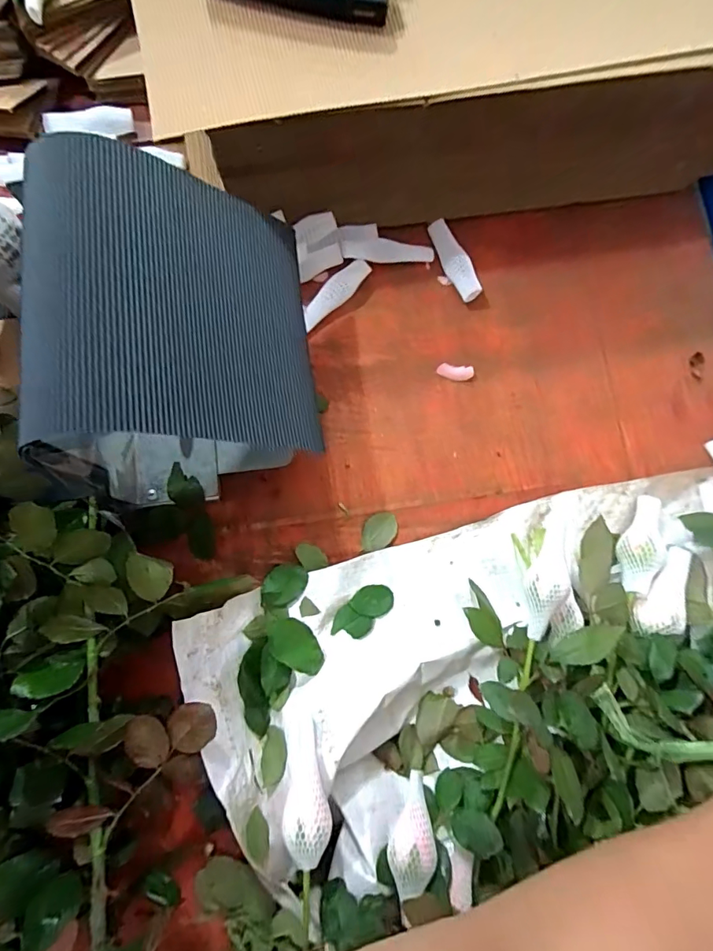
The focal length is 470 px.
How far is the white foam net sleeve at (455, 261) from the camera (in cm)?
50.1
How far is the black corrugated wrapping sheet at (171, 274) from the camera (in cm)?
41.8
